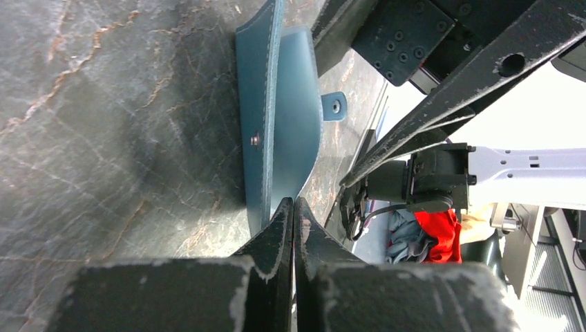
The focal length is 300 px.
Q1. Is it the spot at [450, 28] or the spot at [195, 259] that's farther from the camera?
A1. spot at [450, 28]

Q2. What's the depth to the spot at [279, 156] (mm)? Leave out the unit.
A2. 137

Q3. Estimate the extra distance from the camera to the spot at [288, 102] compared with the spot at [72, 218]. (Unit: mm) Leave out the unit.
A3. 35

